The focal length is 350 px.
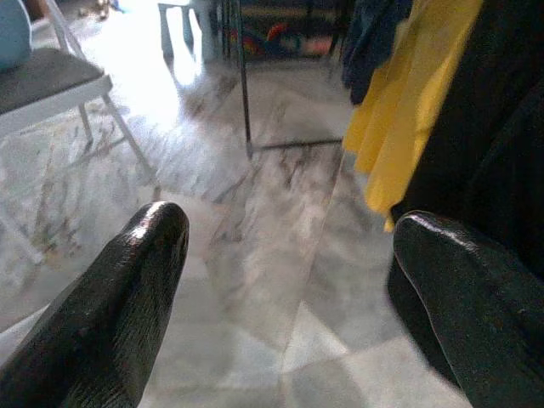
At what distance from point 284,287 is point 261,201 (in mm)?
319

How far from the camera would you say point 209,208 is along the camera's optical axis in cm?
109.4

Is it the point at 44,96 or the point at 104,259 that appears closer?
the point at 104,259

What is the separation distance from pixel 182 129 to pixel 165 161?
0.203 meters

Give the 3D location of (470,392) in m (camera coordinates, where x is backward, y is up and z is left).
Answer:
(-0.073, -0.040, -0.041)

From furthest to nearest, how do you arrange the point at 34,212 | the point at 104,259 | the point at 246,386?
the point at 34,212
the point at 246,386
the point at 104,259

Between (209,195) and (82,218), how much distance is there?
1.268ft

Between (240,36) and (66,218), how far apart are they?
782 mm

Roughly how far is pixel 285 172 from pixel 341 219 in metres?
0.275

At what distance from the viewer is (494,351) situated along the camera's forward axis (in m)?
0.065

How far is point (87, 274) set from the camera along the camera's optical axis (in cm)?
6.5

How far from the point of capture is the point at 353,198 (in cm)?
114.6

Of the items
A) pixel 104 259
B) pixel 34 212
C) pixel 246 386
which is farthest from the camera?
pixel 34 212

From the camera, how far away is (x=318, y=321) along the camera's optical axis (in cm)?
85.2

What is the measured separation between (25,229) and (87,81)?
49.8cm

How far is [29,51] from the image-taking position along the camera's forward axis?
90.3 cm

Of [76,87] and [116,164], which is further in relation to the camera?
[116,164]

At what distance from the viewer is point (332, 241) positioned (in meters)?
1.017

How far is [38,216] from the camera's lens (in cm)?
104.6

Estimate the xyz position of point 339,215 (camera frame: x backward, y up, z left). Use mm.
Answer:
(-1091, -36, -202)

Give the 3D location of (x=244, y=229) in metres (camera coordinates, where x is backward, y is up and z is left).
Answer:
(-1.040, -0.075, 0.094)

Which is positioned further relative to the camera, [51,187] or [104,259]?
[51,187]

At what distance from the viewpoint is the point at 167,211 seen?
90 millimetres
